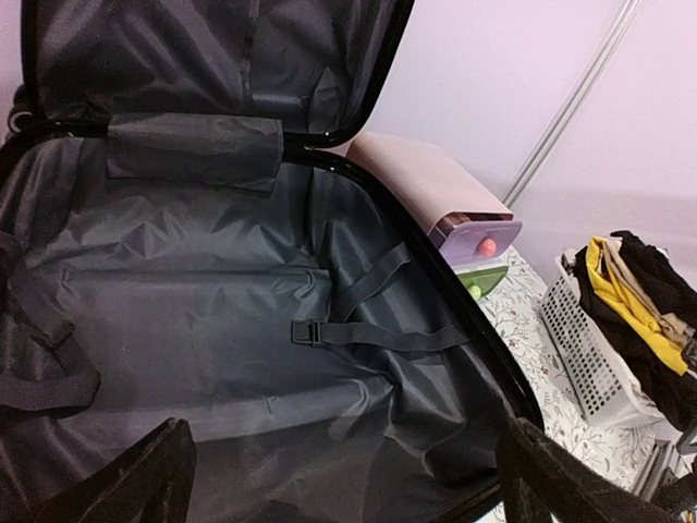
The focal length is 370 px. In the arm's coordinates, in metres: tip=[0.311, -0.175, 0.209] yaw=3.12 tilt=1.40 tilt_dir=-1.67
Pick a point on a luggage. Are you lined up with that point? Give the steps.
Luggage: at (209, 272)
Where the gripper would land, going straight down: below the picture
Error right in the picture ≈ -0.072 m
Error up in the picture ≈ 0.242 m
Picture right, in the arm's axes = (cos(yaw), sin(yaw)) = (cos(3.12), sin(3.12)) = (-1.000, 0.022)
Picture up, in the arm's axes = (-sin(yaw), cos(yaw)) = (-0.022, -1.000)
Move = error right * picture right + error up * picture up = -0.072 * (-1.000, 0.022) + 0.242 * (-0.022, -1.000) = (0.067, -0.244) m
Goal = tip + move = (0.311, -0.175) + (0.067, -0.244) = (0.378, -0.419) m
Length of the move = sqrt(0.067^2 + (-0.244)^2) = 0.253 m
Lined up (within 0.02 m)? 0.253 >= 0.02, so no
